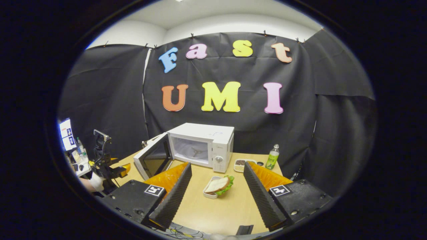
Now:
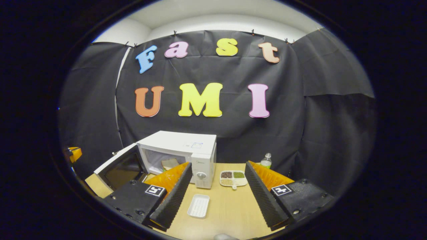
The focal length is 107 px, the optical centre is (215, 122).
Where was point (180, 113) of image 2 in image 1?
[203, 108]
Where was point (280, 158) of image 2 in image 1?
[291, 152]
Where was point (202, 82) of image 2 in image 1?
[222, 81]
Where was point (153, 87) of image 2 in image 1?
[178, 85]
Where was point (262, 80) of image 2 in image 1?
[277, 79]
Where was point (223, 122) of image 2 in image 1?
[241, 117]
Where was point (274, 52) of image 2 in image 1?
[286, 52]
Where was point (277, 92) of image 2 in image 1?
[290, 90]
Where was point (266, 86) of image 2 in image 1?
[280, 85]
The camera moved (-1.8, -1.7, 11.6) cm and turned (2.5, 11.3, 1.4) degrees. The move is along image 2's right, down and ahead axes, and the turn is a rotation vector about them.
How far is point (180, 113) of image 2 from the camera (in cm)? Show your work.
In image 1: (203, 108)
Lens distortion: small
Corrected for the turn = (203, 108) rotated by (-2.5, -11.3, -1.4) degrees = (181, 113)
Disparity in x = 181 - 180 = 1 px, too small to triangulate
Depth ≈ 84.3 cm
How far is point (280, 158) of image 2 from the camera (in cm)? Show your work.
In image 1: (291, 152)
Lens distortion: too large to triangulate
Depth ≈ 81.4 cm
